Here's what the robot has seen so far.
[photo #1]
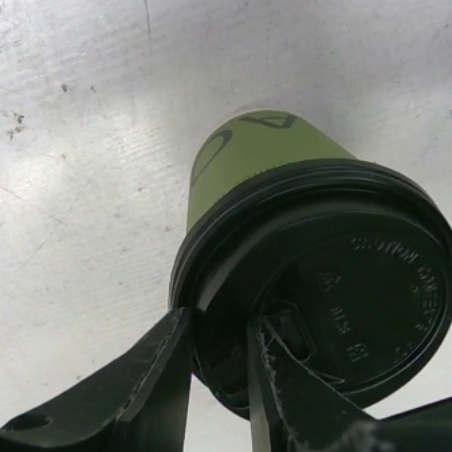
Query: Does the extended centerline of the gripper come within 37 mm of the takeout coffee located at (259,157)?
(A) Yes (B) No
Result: A
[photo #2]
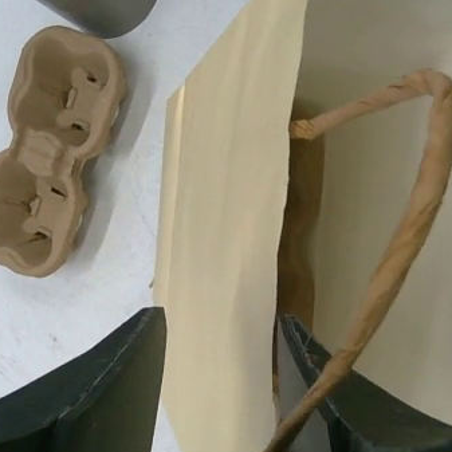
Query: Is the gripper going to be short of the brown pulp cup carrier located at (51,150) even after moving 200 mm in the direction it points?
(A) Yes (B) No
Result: A
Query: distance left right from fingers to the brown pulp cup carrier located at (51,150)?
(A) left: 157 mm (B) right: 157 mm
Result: A
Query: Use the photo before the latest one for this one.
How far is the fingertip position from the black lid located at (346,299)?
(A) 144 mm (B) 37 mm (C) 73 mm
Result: B
